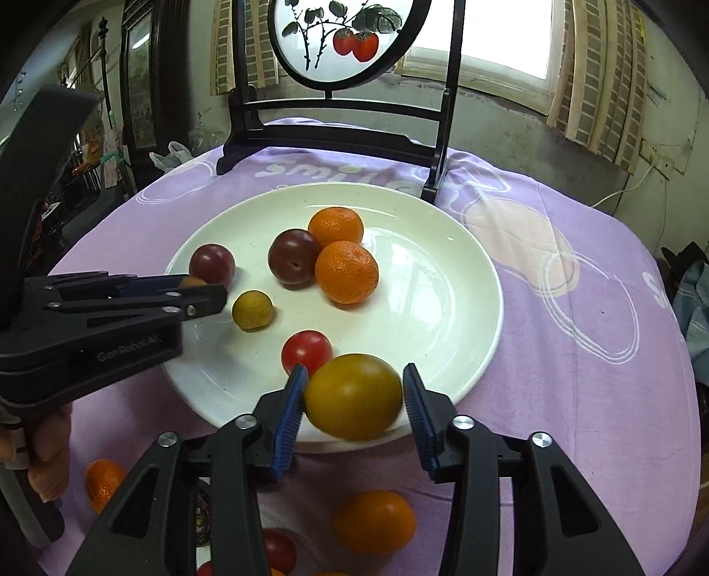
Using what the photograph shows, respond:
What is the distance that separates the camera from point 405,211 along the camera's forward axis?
0.252m

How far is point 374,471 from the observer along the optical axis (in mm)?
128

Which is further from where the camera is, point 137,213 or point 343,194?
point 137,213

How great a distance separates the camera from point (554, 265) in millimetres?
233

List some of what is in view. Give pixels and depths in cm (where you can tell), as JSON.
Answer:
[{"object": "black-framed round screen", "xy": [337, 133], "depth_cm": 35.2}, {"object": "red tomato", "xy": [277, 550]}, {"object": "mandarin", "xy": [102, 483]}, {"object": "larger yellow fruit", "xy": [353, 395], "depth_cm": 9.1}, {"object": "white plate", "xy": [434, 310], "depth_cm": 19.4}]

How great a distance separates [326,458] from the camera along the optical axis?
133 millimetres

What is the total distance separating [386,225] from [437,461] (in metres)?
0.224

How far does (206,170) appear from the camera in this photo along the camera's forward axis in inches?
15.14

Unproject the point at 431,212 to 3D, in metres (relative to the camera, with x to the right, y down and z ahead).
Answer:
(0.071, -0.084, 0.240)

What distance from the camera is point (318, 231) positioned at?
0.673ft

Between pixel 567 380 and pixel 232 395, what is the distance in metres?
0.235

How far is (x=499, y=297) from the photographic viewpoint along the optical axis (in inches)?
6.51

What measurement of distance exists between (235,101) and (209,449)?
1.620 ft

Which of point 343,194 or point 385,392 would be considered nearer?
point 385,392

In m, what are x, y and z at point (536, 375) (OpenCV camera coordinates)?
(0.132, 0.054, 0.163)

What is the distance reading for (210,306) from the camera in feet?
0.469

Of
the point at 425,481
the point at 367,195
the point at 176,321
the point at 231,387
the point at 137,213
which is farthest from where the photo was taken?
the point at 137,213

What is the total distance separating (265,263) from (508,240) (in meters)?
0.247
